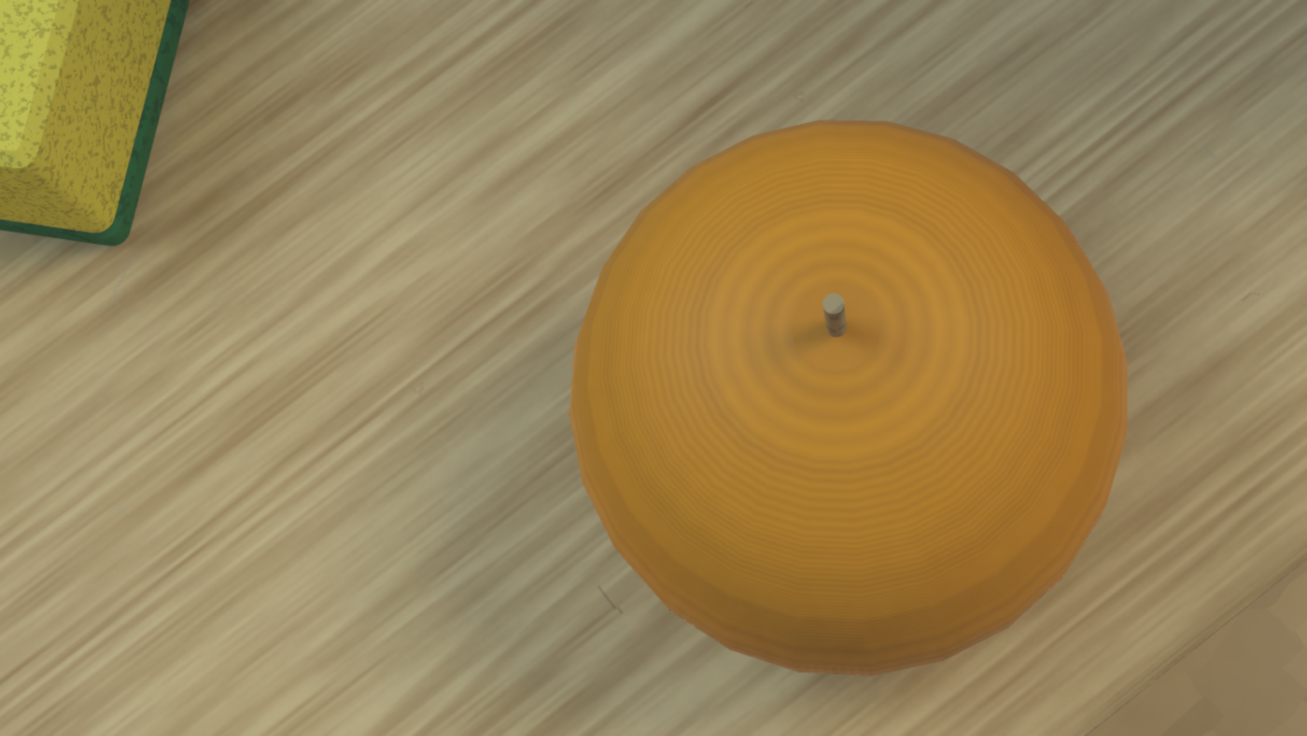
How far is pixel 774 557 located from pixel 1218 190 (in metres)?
0.112

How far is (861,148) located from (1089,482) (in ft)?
0.170

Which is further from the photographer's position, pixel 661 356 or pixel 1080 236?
pixel 1080 236

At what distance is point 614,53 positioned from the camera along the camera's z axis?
33.3cm

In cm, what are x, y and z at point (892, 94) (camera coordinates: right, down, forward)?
(3.9, -4.4, 32.5)

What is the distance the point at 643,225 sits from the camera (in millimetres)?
267

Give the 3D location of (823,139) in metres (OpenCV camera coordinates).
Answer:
(0.022, -0.030, 0.262)

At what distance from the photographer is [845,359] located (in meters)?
0.243

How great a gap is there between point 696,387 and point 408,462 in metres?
0.085

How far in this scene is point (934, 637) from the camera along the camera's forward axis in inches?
10.12

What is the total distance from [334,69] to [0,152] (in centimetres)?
6.2

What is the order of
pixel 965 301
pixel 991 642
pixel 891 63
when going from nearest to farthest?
pixel 965 301 → pixel 991 642 → pixel 891 63

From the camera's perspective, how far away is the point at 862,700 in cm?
30.1

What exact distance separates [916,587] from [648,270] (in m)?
0.053

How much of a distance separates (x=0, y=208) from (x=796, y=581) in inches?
6.04

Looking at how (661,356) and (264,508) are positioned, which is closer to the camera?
(661,356)

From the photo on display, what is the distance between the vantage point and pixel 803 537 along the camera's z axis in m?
0.245

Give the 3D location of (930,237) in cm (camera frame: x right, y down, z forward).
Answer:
(3.4, -1.6, 24.8)

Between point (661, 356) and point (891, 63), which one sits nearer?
point (661, 356)

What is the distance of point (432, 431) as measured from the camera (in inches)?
12.61

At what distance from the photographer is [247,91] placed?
34.0 centimetres

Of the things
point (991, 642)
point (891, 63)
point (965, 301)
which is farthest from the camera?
point (891, 63)

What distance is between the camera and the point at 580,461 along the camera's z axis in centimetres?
27.3
